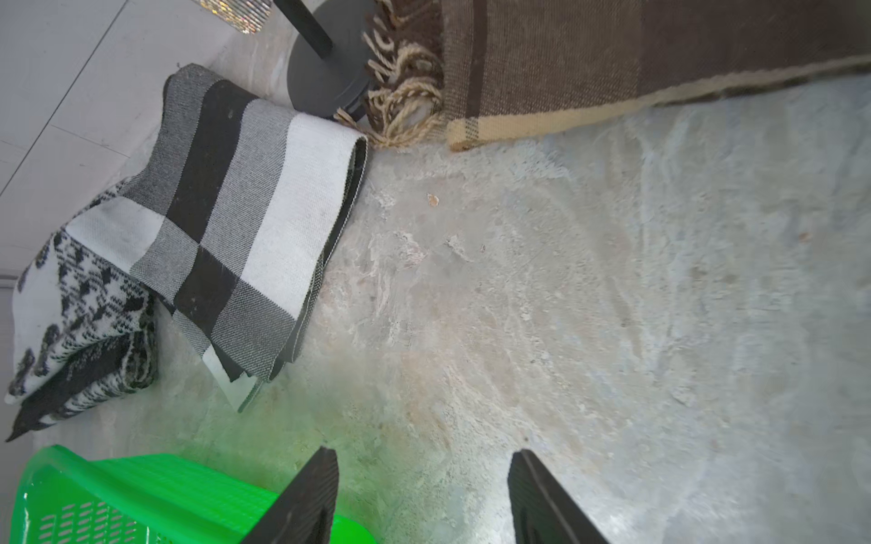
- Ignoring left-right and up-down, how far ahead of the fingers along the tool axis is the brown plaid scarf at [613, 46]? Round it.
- 15 cm
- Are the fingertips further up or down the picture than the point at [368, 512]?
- up
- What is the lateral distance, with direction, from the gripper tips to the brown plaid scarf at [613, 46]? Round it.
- 10 cm right
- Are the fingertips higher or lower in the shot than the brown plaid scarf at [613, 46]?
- lower
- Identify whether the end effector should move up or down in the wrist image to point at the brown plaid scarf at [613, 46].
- up
